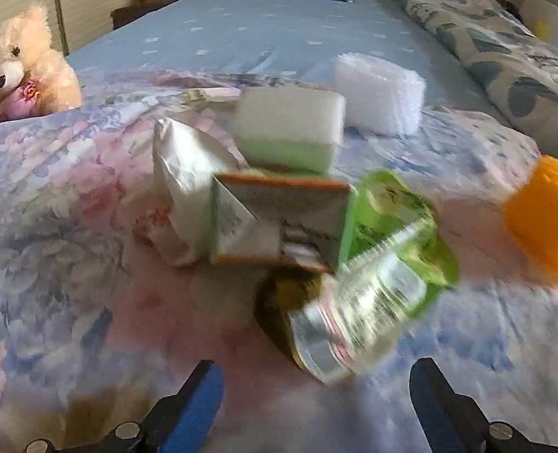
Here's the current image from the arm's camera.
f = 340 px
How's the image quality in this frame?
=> It's rather soft and blurry, with smeared detail.
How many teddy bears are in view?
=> There is one, partly cut off by the frame.
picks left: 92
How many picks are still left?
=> 92 picks
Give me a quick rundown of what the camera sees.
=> A small pile of boxes and crumpled wrappers sits on a floral-patterned fabric, with a white roll-like item just behind it. There's a plush toy at the left edge and something orange at the right edge. Dark gripper tips poke in at the bottom.
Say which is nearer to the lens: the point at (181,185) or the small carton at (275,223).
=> the small carton
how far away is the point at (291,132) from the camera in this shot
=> 14.7 centimeters
